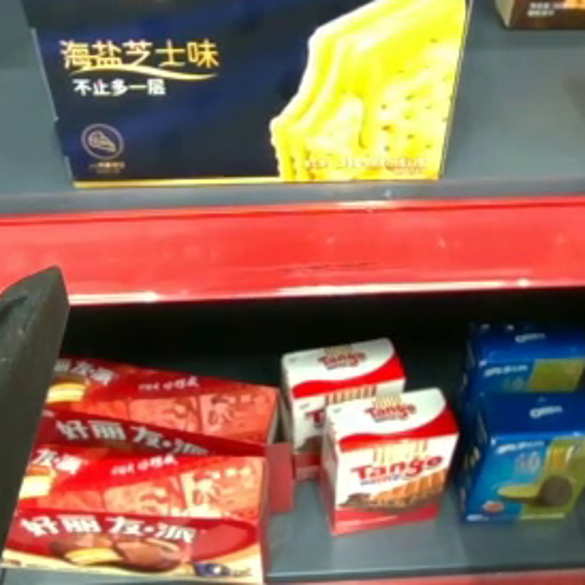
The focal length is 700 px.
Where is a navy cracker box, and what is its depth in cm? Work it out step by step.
Pixel: (250, 50)
Opposite edges: (41, 58), (460, 58)
Size in pixels = 460 - 41 = 419 px
Physical size ≈ 16.5 cm
Distance = focal length × physical size / size in pixels = 700 × 16.5 / 419 = 27.6 cm
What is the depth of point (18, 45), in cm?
40.2
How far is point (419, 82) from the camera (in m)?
0.290
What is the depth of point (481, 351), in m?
0.553
